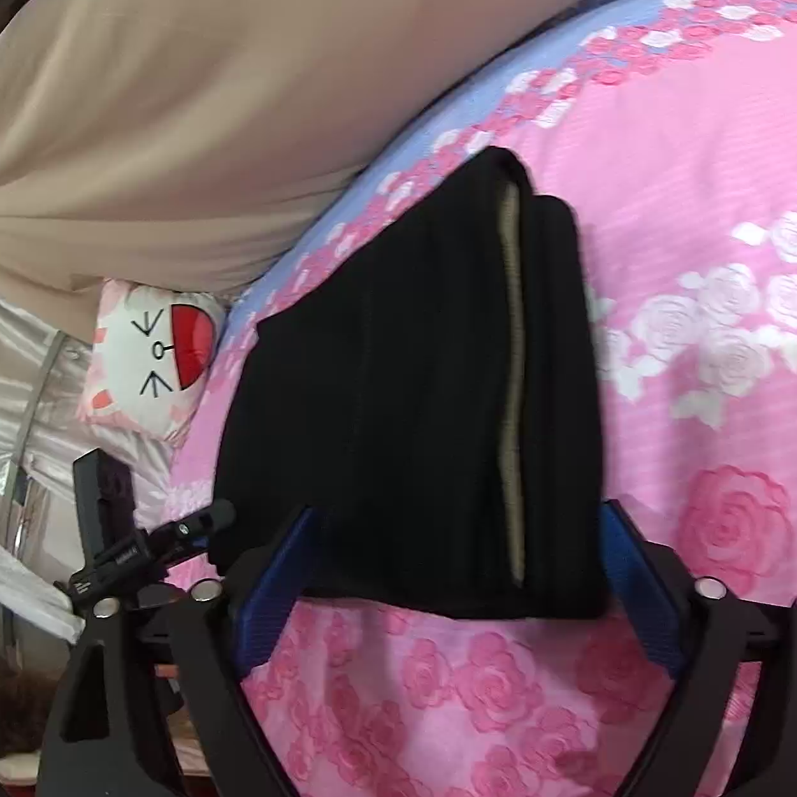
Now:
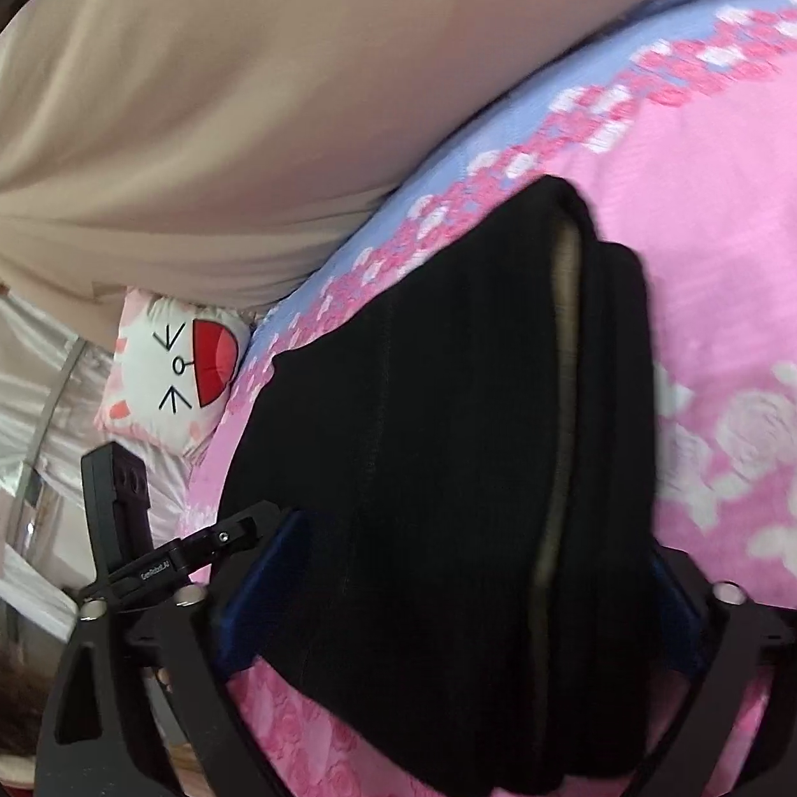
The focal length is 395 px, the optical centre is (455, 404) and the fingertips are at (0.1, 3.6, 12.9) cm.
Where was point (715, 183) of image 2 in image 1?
[641, 147]
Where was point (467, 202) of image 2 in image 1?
[431, 176]
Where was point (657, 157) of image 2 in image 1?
[594, 129]
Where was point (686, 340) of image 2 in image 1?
[609, 265]
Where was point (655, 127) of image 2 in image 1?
[595, 103]
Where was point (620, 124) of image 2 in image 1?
[565, 102]
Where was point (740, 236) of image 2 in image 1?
[657, 186]
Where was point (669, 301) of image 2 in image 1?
[596, 239]
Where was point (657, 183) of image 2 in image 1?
[593, 151]
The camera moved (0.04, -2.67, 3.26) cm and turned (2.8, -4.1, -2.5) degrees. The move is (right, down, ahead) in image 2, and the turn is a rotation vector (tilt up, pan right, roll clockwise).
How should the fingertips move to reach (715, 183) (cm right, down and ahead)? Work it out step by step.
Same point in image 1: (641, 147)
Lens distortion: too large to triangulate
Depth by eye ≈ 12.5 cm
Right of the camera ≈ 11.5 cm
Down from the camera ≈ -9.7 cm
Offset = (right, down, depth) - fingertips = (11.5, -9.7, 12.5) - (0.1, 3.6, 12.9) = (11.4, -13.3, -0.4) cm
Between the fingers? no
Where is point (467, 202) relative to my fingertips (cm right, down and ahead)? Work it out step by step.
Same point in image 1: (431, 176)
Lens distortion: too large to triangulate
Depth by eye ≈ 29.5 cm
Right of the camera ≈ 1.0 cm
Down from the camera ≈ -16.7 cm
Offset = (right, down, depth) - fingertips = (1.0, -16.7, 29.5) - (0.1, 3.6, 12.9) = (0.9, -20.3, 16.6) cm
Between the fingers? no
